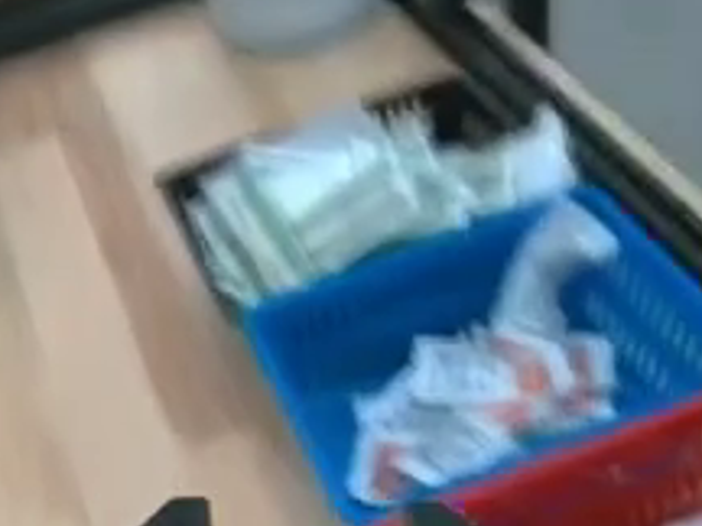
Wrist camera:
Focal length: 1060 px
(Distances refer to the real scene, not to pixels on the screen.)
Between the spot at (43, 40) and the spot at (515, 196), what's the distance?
38.9 centimeters
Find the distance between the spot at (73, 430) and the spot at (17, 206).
17.7 centimeters
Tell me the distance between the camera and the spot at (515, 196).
45.9 centimeters
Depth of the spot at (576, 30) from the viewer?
219.5 centimeters
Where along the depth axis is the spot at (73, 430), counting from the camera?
44.8 centimeters
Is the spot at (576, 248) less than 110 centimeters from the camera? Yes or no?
yes
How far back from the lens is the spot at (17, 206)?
57.5 centimeters
